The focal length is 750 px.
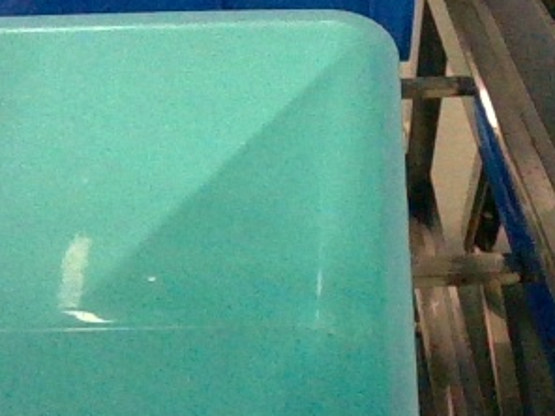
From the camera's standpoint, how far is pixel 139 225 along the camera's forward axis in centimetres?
19.7

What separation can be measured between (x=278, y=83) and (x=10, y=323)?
0.11 meters

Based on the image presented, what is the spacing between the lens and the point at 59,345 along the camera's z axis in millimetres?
219

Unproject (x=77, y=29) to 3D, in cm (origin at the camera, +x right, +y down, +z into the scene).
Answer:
(-4.1, -3.6, 16.5)

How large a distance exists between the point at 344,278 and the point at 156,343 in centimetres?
5.8

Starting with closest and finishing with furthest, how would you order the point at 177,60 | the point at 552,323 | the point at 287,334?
the point at 177,60 < the point at 287,334 < the point at 552,323

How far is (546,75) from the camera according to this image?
52.5 cm

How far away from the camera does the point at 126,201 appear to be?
0.19 metres

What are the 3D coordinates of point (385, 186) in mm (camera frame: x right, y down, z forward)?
(19, -4, 129)

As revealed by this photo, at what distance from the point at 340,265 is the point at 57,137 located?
0.252 ft

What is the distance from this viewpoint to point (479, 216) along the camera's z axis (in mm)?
948

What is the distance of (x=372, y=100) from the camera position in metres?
0.16

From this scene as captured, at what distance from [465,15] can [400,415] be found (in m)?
0.60

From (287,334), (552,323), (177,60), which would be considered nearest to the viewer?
(177,60)

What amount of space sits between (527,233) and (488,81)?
14.3cm

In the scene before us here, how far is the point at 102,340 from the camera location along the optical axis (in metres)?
0.22

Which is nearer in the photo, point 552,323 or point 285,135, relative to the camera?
point 285,135

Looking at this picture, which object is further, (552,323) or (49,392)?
(552,323)

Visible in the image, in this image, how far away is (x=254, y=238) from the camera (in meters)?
0.20

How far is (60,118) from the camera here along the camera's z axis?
0.18 meters

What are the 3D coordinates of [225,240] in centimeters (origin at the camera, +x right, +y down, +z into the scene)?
(-1.3, 0.9, 19.8)

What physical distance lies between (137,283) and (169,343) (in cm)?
2.0
